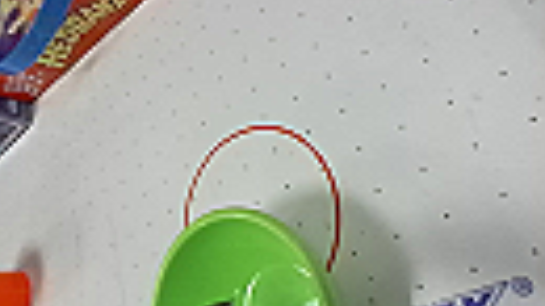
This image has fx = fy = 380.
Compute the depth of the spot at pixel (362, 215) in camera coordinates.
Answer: 19.9 centimetres.
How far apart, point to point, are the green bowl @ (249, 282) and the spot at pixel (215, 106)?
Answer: 12.9 centimetres.
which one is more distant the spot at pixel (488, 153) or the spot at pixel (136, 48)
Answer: The spot at pixel (136, 48).
